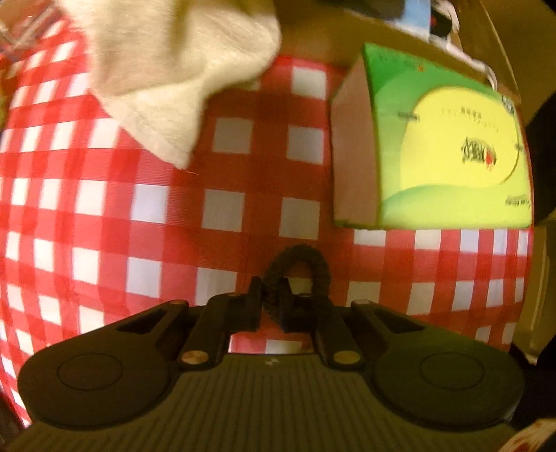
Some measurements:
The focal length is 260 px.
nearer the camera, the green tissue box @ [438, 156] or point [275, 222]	The green tissue box @ [438, 156].
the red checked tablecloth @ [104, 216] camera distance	164mm.
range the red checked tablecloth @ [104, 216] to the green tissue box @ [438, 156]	209mm.
